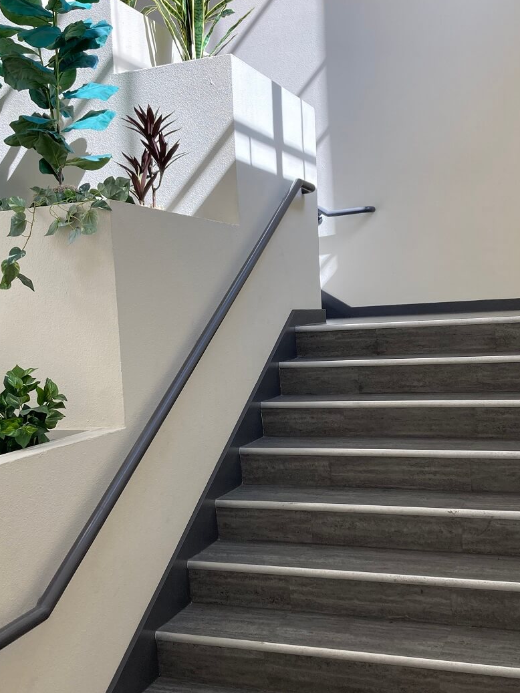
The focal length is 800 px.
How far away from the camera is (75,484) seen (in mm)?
2266

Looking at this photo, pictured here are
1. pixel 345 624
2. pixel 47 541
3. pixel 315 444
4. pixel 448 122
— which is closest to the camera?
pixel 47 541

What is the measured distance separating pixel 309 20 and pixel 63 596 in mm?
4194

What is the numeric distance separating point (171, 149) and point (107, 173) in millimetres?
526

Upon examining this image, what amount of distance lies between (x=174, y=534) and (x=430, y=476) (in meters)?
0.96

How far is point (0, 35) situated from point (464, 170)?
10.2ft

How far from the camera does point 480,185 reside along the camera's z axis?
4.84m

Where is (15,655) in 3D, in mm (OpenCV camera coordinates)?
(-615, 777, 2029)

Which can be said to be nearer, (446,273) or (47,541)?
(47,541)

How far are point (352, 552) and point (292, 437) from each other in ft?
2.46

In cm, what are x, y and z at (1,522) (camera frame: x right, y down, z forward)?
(-64, 43, 199)

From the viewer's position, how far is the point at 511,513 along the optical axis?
2.60 metres

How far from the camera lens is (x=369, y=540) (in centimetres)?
283

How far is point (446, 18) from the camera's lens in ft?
15.9

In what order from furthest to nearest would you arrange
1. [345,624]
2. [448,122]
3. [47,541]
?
[448,122]
[345,624]
[47,541]

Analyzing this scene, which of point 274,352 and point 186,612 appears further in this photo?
point 274,352

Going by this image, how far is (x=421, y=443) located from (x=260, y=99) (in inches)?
65.0

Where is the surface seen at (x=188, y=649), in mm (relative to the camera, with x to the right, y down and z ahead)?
(-230, 973, 2563)

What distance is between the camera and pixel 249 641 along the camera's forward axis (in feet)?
8.15

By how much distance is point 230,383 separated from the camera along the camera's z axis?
10.6 ft

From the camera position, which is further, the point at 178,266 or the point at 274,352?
the point at 274,352

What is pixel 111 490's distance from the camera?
7.61ft

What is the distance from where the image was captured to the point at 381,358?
11.9ft
